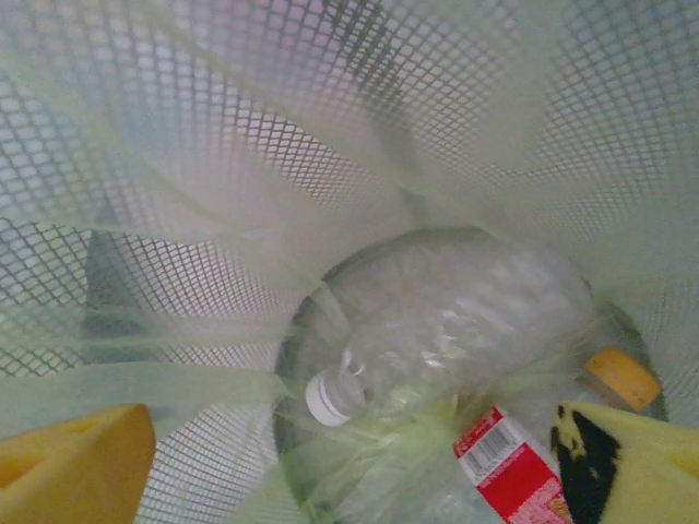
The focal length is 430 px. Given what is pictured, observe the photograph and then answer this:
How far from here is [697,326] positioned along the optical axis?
9.11 inches

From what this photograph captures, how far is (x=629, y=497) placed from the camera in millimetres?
69

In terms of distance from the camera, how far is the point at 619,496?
72 mm

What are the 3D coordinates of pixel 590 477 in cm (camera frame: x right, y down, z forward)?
(4.6, 4.0, 8.0)

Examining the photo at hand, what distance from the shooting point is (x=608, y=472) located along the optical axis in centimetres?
7.4

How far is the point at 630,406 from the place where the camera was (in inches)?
9.38

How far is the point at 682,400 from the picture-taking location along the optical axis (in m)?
0.233

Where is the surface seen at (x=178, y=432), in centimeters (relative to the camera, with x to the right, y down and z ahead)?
(-11.7, 11.9, 30.1)

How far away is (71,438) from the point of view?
0.074 m

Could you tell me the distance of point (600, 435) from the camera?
76 millimetres

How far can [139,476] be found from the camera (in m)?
0.088
